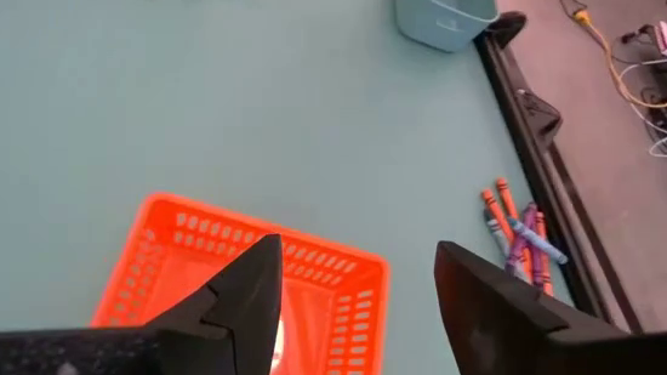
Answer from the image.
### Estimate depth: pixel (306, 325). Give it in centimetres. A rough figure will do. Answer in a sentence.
I'd say 27 centimeters.

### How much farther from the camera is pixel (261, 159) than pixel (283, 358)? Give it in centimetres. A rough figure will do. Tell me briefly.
By about 7 centimeters.

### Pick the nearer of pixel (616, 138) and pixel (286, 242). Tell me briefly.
Looks like pixel (286, 242).

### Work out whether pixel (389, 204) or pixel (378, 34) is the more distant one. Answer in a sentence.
Pixel (378, 34) is the more distant one.

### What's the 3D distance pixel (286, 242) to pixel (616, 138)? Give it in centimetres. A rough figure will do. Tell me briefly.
234 centimeters or so.

